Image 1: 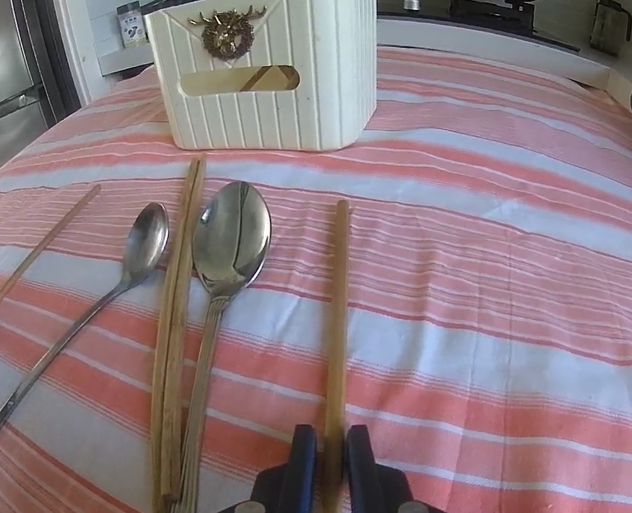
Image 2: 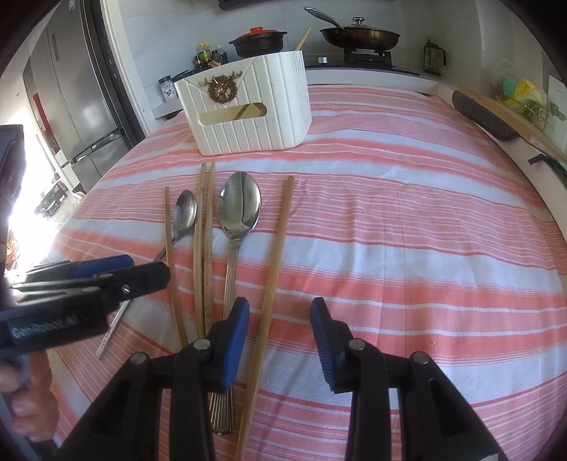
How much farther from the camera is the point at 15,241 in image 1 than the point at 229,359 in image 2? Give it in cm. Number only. 17.3
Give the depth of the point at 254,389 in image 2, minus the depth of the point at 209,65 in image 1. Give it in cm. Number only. -15.0
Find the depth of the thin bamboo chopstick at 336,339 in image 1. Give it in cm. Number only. 14.8
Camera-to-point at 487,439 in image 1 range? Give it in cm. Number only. 11.2
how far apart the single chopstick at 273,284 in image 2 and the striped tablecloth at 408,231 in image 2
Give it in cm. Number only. 10.8
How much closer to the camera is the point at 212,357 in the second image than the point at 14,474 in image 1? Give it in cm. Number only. 3.9
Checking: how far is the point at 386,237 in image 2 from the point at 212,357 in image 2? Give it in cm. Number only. 13.7
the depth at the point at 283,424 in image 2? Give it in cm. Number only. 8.4
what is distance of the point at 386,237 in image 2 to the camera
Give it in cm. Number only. 14.6
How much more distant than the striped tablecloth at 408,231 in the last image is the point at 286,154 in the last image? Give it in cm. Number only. 9.8
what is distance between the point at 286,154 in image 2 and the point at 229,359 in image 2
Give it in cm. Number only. 23.2
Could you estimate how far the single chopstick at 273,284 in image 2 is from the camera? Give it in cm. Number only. 13.9
